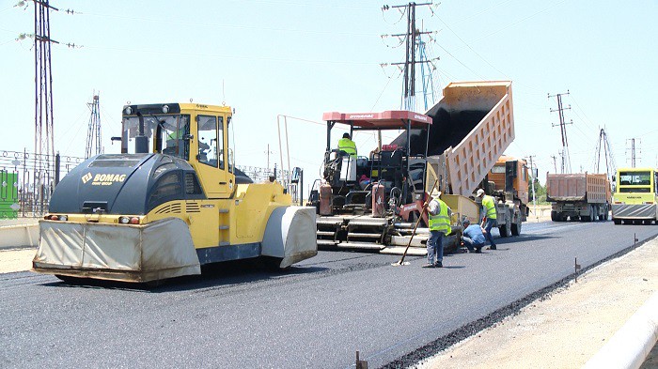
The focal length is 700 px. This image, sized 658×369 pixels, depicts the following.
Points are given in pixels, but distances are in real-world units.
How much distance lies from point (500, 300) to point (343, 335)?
279 cm

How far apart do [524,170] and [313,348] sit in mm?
16450

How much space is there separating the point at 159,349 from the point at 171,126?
14.0 ft

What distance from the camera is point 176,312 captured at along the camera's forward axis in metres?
6.82

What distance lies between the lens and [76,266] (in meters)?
8.16

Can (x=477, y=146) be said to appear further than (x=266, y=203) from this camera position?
Yes

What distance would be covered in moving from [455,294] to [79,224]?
4.56 m

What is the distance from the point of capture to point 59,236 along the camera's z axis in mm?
8297

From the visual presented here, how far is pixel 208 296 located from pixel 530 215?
40.1 metres

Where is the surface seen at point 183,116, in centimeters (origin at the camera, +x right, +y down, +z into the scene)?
(-187, -87, 898)

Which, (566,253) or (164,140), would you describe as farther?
(566,253)

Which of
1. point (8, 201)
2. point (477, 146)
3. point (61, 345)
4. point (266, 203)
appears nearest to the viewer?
point (61, 345)

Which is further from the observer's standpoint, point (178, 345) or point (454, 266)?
point (454, 266)

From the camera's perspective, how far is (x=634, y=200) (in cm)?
2975

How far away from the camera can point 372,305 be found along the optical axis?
24.5ft

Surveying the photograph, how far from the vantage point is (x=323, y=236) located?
1383 centimetres

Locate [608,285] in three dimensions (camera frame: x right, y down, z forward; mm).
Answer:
(3861, 1402, 9609)

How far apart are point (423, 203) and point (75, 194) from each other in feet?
24.6

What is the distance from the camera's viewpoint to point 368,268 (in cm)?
1091

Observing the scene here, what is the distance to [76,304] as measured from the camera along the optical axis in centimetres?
713

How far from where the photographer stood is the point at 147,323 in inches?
248

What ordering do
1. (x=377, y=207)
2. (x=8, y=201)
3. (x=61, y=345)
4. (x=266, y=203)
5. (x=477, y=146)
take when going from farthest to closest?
(x=8, y=201)
(x=477, y=146)
(x=377, y=207)
(x=266, y=203)
(x=61, y=345)

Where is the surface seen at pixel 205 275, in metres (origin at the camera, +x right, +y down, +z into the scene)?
(-1.71, 1.26, 9.66)
